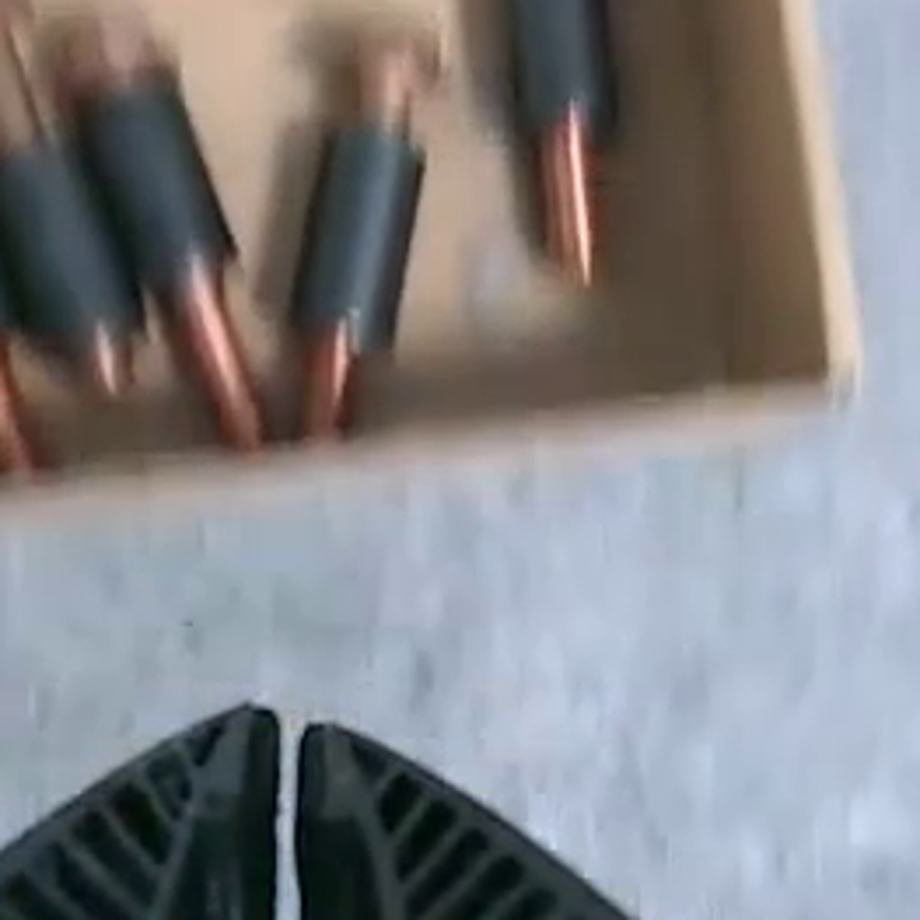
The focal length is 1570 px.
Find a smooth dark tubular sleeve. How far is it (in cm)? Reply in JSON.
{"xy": [365, 204], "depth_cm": 24.5}
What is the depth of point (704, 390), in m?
0.257
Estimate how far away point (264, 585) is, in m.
0.257
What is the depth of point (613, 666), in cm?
25.5
